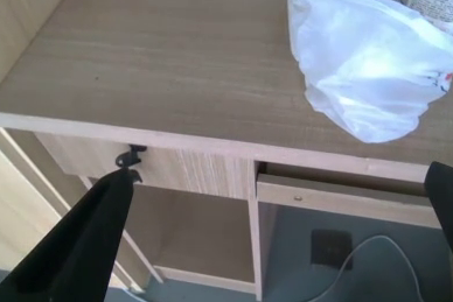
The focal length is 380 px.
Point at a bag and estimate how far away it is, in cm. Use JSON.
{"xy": [380, 61], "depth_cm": 33.5}
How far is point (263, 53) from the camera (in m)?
0.468
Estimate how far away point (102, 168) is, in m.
0.528
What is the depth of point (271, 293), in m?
1.020
